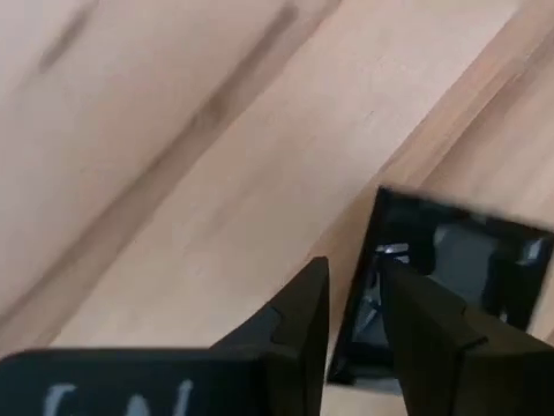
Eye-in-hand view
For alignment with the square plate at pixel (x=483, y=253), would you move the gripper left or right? Right.
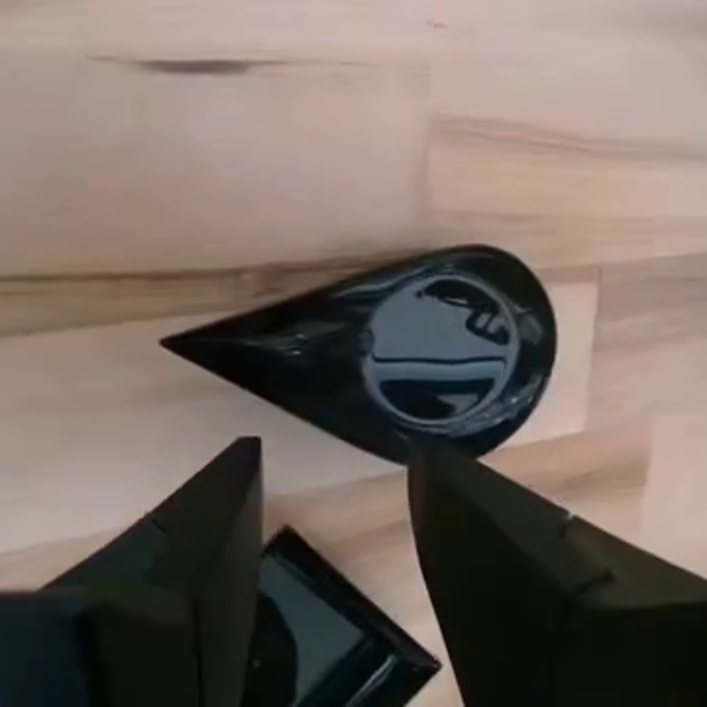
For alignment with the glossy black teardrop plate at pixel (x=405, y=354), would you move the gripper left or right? Right.
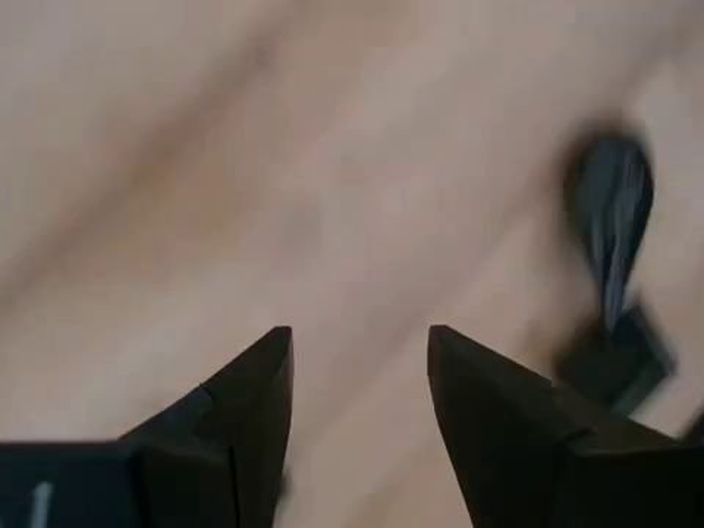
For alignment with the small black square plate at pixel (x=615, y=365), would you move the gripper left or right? Right.
